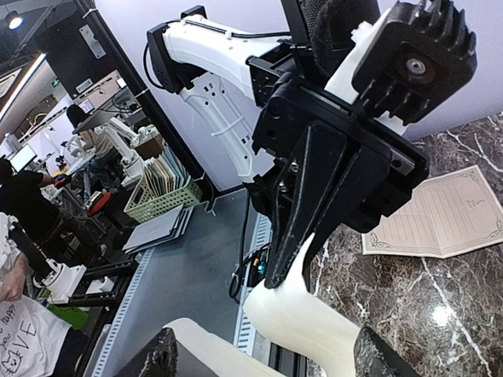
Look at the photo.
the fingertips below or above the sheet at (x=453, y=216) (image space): Below.
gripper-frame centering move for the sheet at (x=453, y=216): 0.312 metres right; 0.123 metres down.
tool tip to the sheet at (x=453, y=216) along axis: 0.298 metres.
